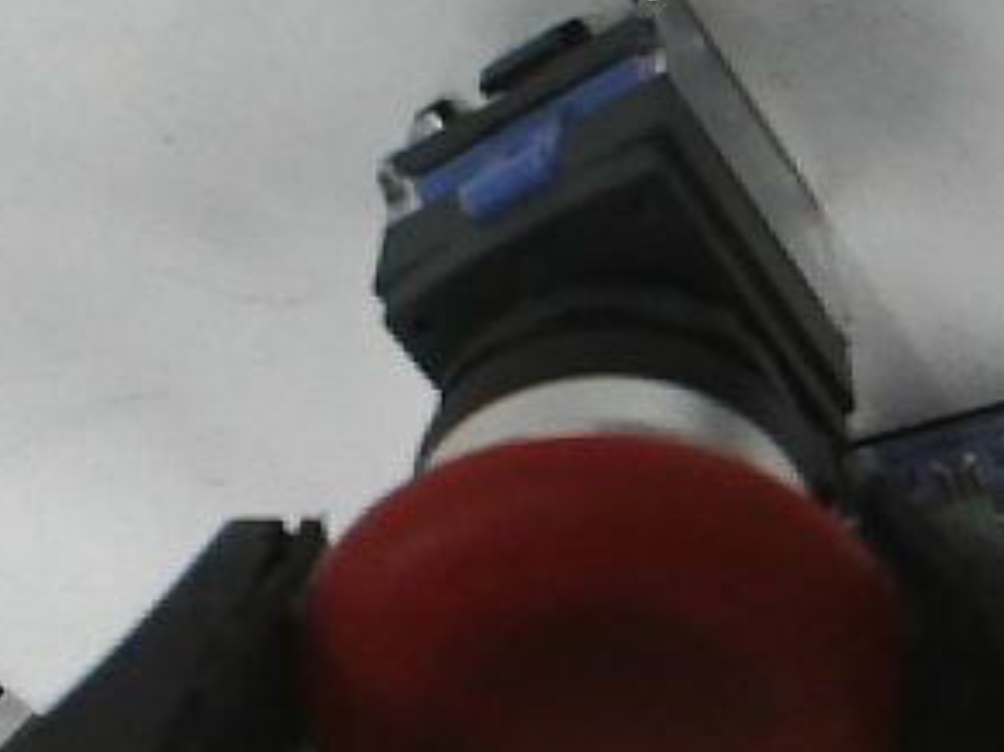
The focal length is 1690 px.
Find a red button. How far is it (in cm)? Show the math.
Pixel: (608, 664)
Opposite edges: (308, 676), (898, 676)
Span in the image = 898 - 308 = 590 px
Physical span ≈ 3.8 cm
Depth = focal length · physical span / span in the image = 1690 · 3.8 / 590 = 10.9 cm
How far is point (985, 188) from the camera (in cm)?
17.3
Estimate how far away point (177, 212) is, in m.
0.173
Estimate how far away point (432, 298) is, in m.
0.138
